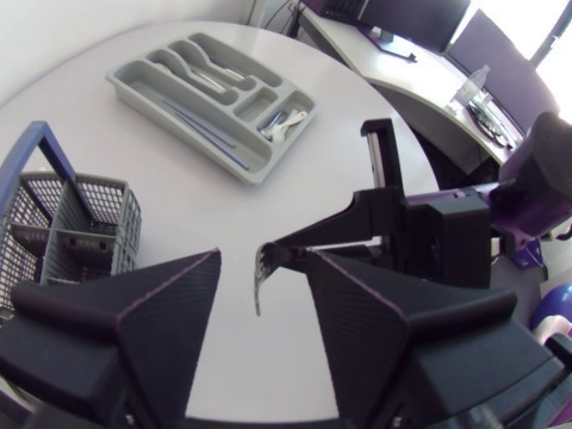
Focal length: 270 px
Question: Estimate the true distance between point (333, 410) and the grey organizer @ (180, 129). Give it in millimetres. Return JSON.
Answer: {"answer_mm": 478}

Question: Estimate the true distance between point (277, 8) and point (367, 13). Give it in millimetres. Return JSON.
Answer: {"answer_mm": 507}

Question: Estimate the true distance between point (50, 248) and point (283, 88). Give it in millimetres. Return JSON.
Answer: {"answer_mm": 504}

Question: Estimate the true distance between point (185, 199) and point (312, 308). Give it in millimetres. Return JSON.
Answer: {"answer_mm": 244}

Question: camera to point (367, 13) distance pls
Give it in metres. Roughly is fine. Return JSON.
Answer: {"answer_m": 0.86}

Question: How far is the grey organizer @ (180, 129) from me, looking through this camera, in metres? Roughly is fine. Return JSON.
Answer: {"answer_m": 0.38}

